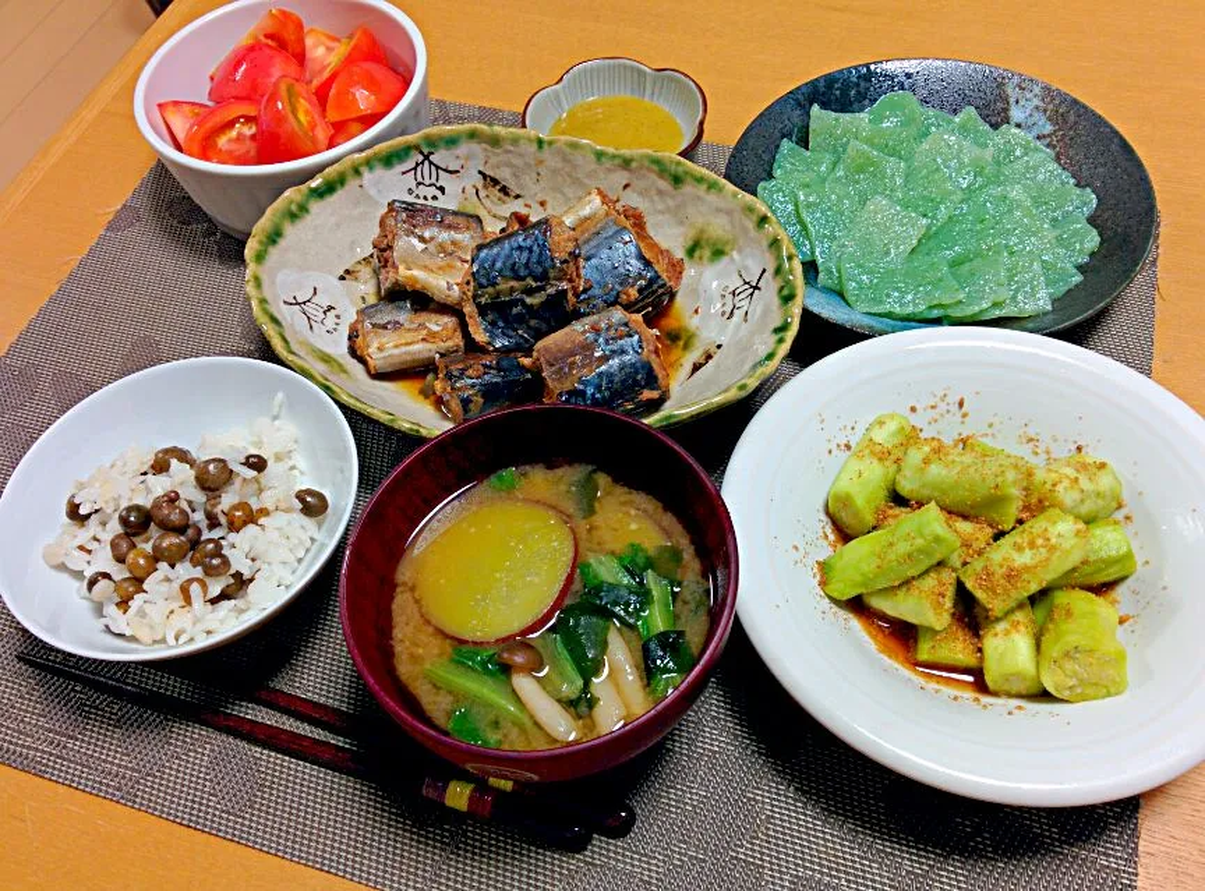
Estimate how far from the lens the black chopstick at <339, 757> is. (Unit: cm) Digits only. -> 37.0
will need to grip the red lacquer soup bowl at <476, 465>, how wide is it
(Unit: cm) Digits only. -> 12.0
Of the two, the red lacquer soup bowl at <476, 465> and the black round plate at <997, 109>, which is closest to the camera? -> red lacquer soup bowl
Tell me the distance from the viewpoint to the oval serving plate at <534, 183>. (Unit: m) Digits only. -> 0.489
